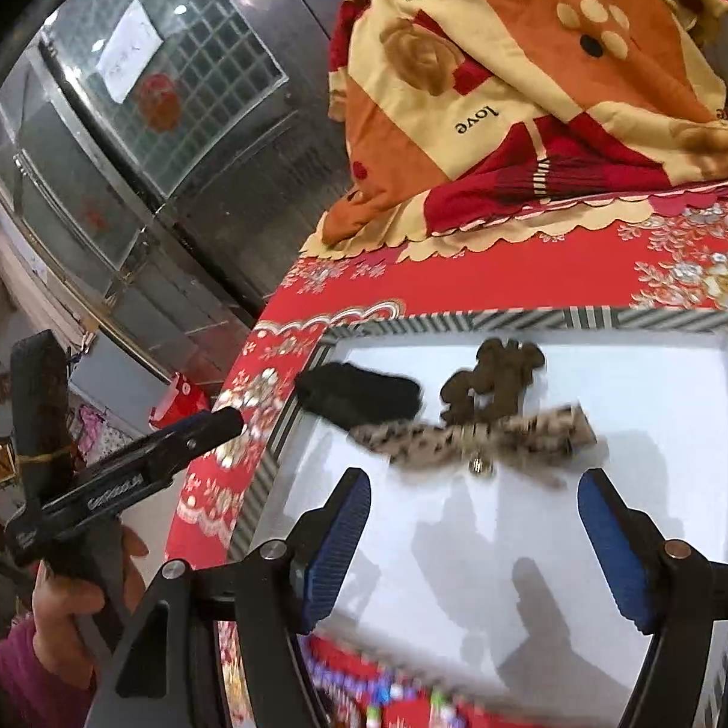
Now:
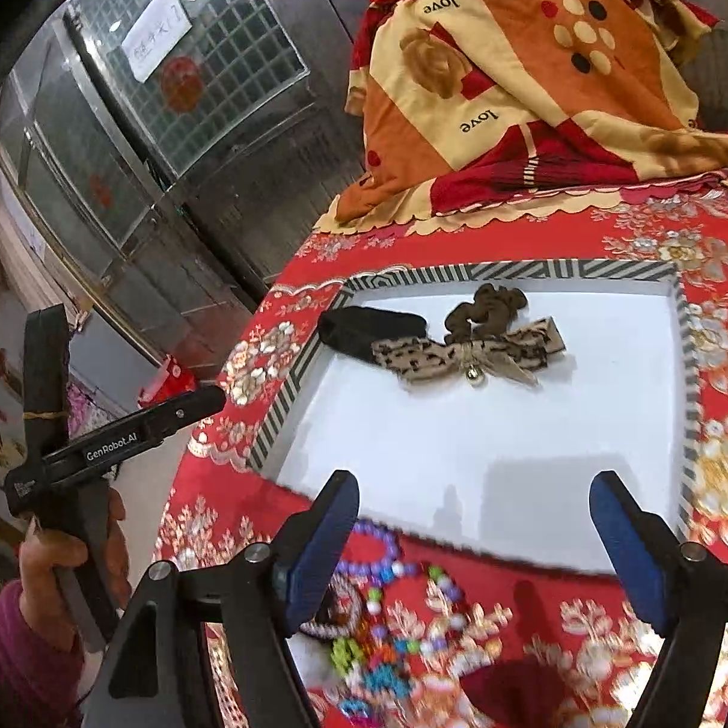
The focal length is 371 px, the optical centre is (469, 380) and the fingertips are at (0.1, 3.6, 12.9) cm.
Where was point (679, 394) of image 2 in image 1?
out of view
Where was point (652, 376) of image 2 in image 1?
[706, 468]
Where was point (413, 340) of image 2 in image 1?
[401, 424]
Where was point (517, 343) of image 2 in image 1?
[535, 439]
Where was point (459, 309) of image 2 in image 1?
[457, 378]
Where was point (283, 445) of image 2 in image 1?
[270, 519]
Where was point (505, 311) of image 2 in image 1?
[517, 381]
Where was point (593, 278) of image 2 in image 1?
[630, 329]
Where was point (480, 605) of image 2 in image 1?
out of view
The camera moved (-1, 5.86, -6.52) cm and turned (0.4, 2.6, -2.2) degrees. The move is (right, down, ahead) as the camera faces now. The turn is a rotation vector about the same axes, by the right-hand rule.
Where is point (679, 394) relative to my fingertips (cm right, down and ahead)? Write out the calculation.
In image 1: out of view, so can't triangulate
Estimated depth: about 22.3 cm
Right of the camera: about 14.2 cm
Down from the camera: about 0.9 cm
Offset = (right, down, depth) - fingertips = (14.2, 0.9, 22.3) - (0.1, 3.6, 12.9) = (14.1, -2.7, 9.4) cm
Between the fingers? no
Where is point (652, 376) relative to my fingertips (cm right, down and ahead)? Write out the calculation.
In image 1: (706, 468)
Lens distortion: too large to triangulate
Estimated depth: about 24.4 cm
Right of the camera: about 13.2 cm
Down from the camera: about -0.3 cm
Offset = (right, down, depth) - fingertips = (13.2, -0.3, 24.4) - (0.1, 3.6, 12.9) = (13.1, -3.9, 11.5) cm
Between the fingers? no
